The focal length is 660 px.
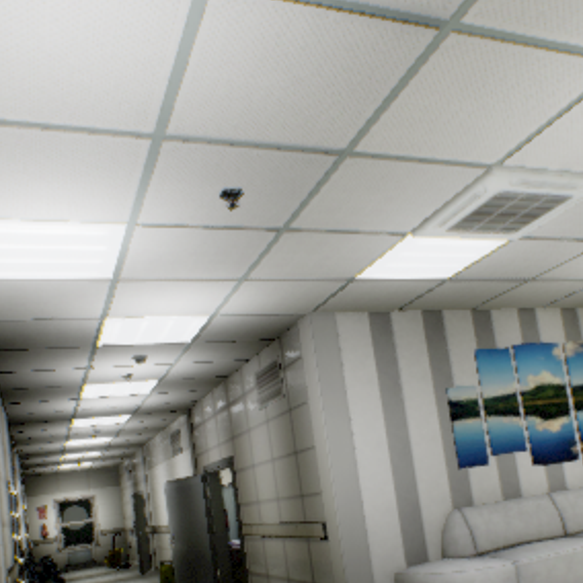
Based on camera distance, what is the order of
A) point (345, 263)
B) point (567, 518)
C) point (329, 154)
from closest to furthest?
1. point (329, 154)
2. point (345, 263)
3. point (567, 518)

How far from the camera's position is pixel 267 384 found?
26.1 feet

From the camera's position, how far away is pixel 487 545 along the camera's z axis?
630cm

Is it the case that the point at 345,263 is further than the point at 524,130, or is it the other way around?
the point at 345,263

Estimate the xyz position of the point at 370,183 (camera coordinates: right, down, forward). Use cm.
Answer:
(49, -61, 415)

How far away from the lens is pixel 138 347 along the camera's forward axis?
719cm

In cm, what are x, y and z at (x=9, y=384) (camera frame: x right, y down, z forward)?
(-340, 118, 809)

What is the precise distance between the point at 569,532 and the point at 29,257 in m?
5.94

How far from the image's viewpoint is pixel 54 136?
3.29m

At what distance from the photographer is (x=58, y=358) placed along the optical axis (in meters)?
7.17

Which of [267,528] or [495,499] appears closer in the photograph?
[495,499]

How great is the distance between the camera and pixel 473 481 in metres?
6.80

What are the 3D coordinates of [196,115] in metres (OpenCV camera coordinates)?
(-0.43, -0.77, 3.27)

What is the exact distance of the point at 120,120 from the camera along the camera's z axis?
127 inches

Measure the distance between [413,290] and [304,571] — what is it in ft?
11.0

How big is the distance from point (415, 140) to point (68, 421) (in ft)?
31.1

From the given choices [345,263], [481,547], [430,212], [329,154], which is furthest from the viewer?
[481,547]

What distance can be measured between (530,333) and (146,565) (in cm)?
1275

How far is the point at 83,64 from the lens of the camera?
112 inches

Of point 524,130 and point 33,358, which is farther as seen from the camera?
point 33,358

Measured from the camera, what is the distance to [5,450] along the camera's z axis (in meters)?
8.51

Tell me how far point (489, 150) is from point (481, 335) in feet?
12.8

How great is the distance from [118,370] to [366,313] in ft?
10.5
